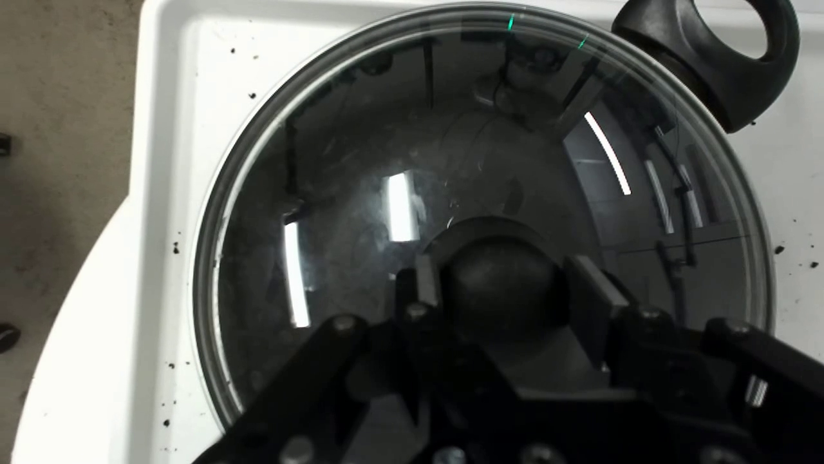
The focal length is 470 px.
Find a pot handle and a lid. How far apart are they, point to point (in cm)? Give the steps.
Pot handle: pixel (734, 81), depth: about 21.6 cm
Lid: pixel (481, 111), depth: about 22.3 cm
Difference across the image: about 11.5 cm
Depth difference = 22.3 - 21.6 = 0.7 cm
Total distance = sqrt(difference across the image^2 + depth difference^2) = sqrt(11.5^2 + 0.7^2) = 11.5 cm
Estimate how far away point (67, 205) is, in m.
1.017
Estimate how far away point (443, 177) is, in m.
0.217
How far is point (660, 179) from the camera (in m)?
0.218
